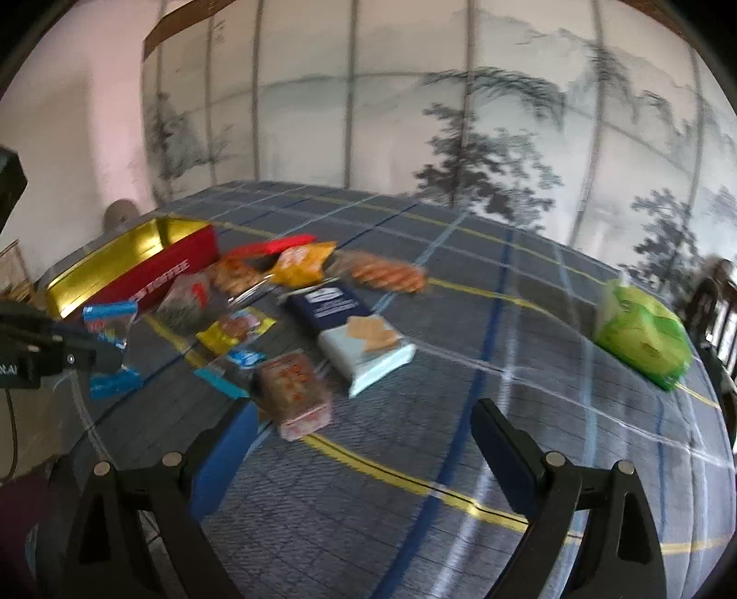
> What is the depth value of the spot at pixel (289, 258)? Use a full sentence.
In this image, the depth of the spot at pixel (289, 258) is roughly 27.8 cm.
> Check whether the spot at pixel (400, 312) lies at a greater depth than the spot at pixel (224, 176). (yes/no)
No.
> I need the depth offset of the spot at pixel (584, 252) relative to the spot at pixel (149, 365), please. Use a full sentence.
The additional distance from the camera to the spot at pixel (584, 252), beyond the spot at pixel (149, 365), is 66.0 cm.
